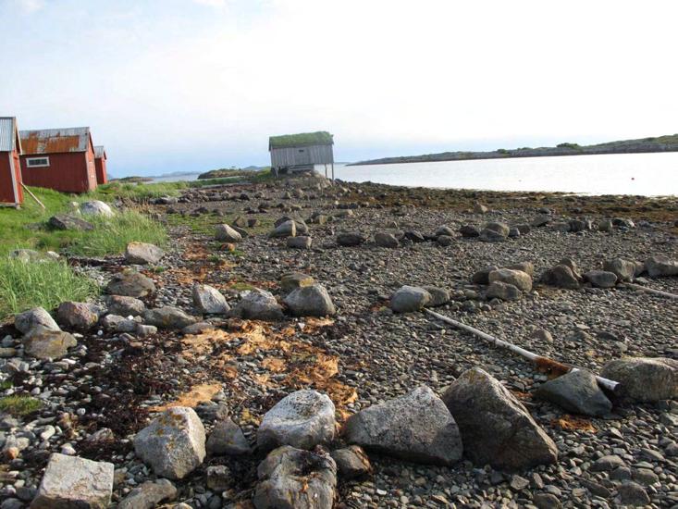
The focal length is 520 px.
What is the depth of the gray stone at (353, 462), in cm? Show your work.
Edges: (345, 446), (358, 477)
True span: about 26.5 cm
Span in the image = sqrt((358 - 345)^2 + (477 - 446)^2) = 34 px
Distance = focal length * true span / span in the image = 520 * 26.5 / 34 = 405.3 cm
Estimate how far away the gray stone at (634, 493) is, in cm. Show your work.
Edges: (617, 495), (649, 496)
True span: about 23.4 cm
Span in the image = sqrt((649 - 617)^2 + (496 - 495)^2) = 32 px
Distance = focal length * true span / span in the image = 520 * 23.4 / 32 = 380.2 cm
